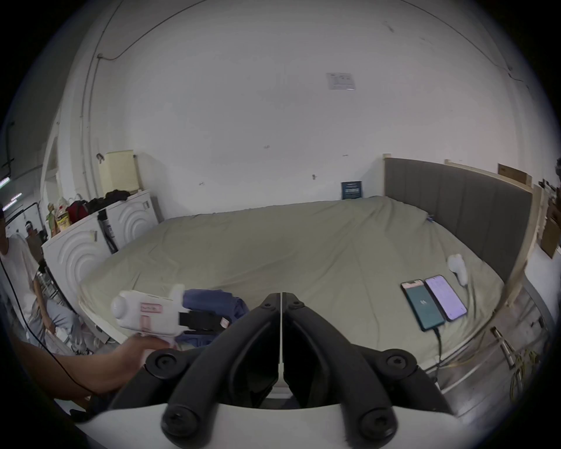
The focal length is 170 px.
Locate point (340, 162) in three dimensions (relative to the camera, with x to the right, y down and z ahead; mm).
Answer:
(480, -501, 1214)

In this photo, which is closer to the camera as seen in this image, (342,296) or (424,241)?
(342,296)

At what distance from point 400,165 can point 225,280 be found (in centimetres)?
118.7

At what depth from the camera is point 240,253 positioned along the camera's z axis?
669 mm

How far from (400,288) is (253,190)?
4.052 ft

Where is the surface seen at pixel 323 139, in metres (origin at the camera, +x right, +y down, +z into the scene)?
(0.331, -0.666, 1.160)

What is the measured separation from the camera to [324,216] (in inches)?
36.64

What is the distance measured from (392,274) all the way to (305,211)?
70.5cm

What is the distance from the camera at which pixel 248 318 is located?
0.252 feet

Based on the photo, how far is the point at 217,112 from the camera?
44.25 inches

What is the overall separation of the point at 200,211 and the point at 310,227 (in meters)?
1.15

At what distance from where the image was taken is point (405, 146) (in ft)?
3.50

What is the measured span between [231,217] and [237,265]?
0.65m

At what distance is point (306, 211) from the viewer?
1056 mm

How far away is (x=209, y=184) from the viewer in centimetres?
137.4

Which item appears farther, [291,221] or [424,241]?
[291,221]

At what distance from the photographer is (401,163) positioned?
85.1 centimetres

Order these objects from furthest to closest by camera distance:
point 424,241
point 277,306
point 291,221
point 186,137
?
point 186,137 > point 291,221 > point 424,241 > point 277,306

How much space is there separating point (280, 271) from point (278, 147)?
1.02 meters

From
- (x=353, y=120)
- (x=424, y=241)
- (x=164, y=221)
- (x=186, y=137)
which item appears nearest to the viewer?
(x=424, y=241)

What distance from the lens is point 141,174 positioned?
4.535ft

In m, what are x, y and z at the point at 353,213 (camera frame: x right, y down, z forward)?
(0.417, -0.063, 0.883)
